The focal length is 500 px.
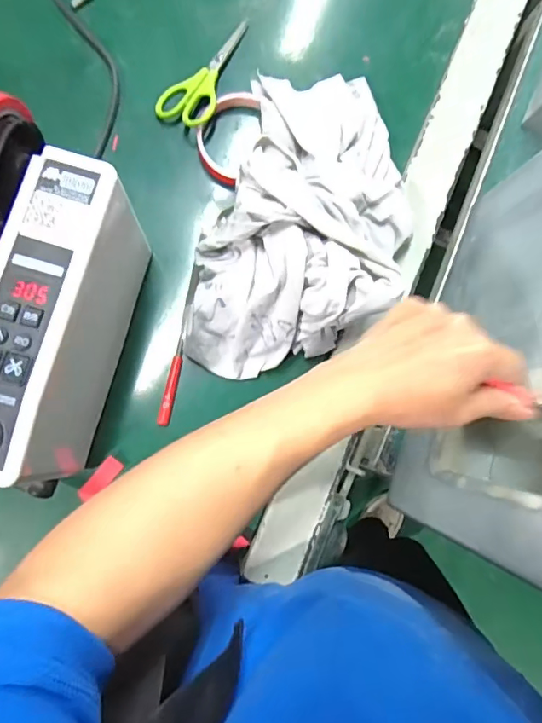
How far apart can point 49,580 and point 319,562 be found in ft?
0.95

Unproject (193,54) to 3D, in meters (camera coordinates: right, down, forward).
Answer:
(-0.075, -0.299, 0.487)

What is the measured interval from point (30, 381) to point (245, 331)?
0.17 meters

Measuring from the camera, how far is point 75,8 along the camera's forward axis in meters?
0.47

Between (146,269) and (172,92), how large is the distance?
0.567 feet

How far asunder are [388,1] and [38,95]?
35.8 centimetres

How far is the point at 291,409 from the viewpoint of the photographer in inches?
10.11

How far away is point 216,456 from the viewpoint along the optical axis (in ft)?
0.79

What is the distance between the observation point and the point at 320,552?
442mm

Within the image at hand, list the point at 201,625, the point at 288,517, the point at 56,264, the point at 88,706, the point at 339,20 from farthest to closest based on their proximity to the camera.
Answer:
the point at 339,20 > the point at 288,517 > the point at 201,625 > the point at 56,264 > the point at 88,706

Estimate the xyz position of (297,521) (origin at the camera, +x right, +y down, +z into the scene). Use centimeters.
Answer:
(2.3, 13.8, 43.1)

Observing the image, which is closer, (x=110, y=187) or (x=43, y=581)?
(x=43, y=581)

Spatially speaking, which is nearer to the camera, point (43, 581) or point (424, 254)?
point (43, 581)

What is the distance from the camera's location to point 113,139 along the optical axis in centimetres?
46.4

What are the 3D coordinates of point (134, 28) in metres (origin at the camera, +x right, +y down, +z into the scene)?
(-0.130, -0.317, 0.477)

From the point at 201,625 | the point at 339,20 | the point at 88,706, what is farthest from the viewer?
the point at 339,20

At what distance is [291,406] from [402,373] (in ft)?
0.20

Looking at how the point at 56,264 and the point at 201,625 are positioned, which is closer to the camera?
the point at 56,264

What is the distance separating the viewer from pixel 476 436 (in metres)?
0.39

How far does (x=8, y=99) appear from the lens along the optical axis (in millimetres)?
311

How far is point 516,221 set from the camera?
1.286 feet

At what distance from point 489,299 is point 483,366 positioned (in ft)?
0.48

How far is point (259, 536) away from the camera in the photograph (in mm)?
433
